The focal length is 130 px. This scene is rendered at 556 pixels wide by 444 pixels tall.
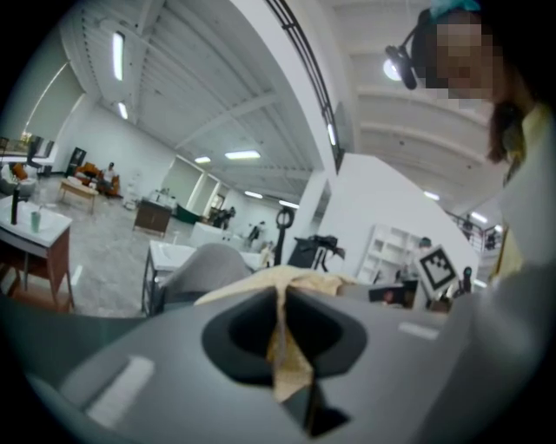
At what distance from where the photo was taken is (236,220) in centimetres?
650.6

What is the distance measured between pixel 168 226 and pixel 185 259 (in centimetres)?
362.0

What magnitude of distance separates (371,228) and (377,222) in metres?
0.196

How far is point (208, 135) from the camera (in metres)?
2.844

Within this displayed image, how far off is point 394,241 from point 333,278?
9.227ft

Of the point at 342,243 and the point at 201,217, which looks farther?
the point at 201,217

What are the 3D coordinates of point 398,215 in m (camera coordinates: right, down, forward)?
(2.564, -0.146, 2.235)

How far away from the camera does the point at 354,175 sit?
2.924m

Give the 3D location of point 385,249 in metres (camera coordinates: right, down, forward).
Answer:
(2.013, 0.515, 2.053)

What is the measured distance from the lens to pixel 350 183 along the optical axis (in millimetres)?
2911

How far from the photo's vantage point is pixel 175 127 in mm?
2646

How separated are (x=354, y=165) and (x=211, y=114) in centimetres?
351.3

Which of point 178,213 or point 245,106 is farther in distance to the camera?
point 178,213

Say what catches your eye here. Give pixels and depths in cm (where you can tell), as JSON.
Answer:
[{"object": "grey backrest", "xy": [208, 265], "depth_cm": 61.1}, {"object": "cloth", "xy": [286, 347]}]

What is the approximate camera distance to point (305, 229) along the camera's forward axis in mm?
2193

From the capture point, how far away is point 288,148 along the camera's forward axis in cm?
242.6

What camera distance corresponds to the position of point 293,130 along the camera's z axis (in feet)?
6.210

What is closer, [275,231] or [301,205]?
[301,205]
